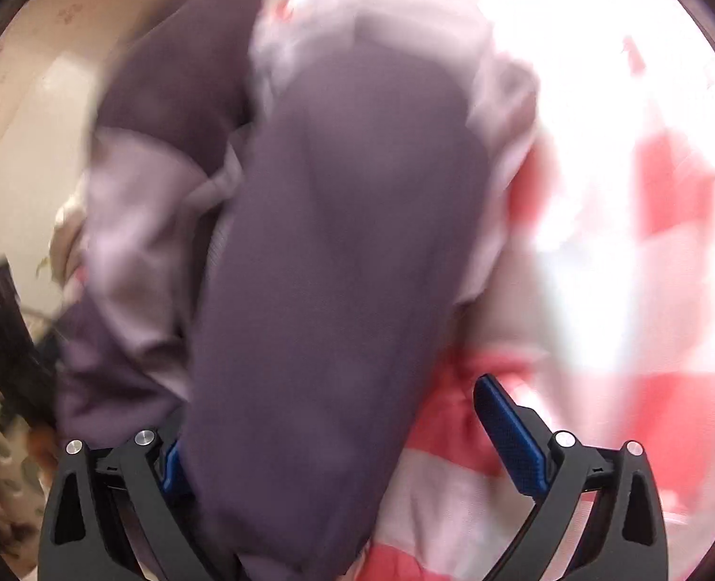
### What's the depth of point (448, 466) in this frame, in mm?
roughly 105 mm

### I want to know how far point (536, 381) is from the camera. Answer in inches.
roughly 3.9 in

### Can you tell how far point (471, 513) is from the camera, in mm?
roughly 93 mm

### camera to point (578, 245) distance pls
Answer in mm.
roughly 102 mm

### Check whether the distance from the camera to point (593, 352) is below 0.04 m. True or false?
false

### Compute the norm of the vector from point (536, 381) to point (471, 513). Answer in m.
roughly 0.064 m

